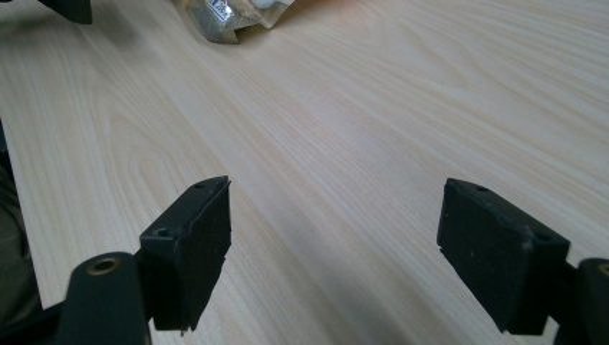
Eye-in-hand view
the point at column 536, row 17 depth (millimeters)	193
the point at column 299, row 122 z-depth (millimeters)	180
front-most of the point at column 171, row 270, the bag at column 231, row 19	point at column 171, row 270
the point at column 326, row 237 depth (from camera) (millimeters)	141
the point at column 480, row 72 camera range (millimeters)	178
